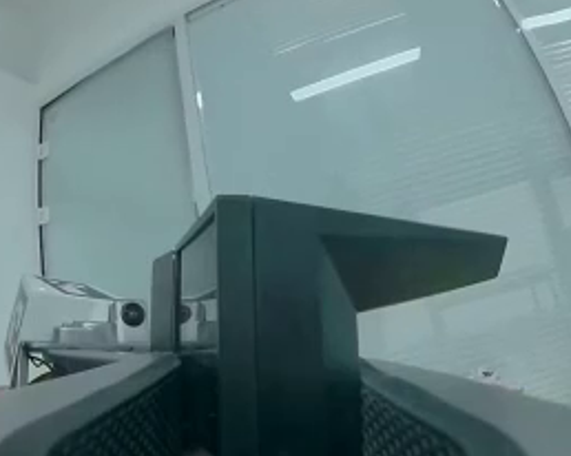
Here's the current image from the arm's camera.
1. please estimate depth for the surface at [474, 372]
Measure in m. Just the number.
0.793
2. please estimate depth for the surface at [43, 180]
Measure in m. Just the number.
1.361
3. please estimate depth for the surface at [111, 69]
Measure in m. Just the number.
1.255
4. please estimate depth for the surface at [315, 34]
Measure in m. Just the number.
0.997
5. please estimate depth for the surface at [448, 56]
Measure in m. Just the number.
0.867
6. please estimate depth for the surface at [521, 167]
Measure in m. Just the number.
0.796
